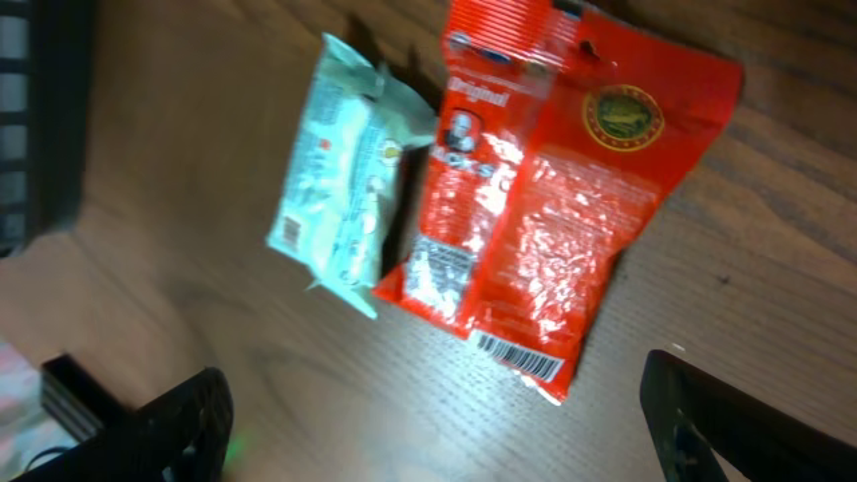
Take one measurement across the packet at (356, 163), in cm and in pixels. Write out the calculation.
Physical size ≈ 12.3 cm
Edges: (322, 285), (384, 66)
Size in pixels = √((384 − 322)² + (285 − 66)²) = 228 px
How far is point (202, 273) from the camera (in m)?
0.33
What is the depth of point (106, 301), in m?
0.39
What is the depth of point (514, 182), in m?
0.17
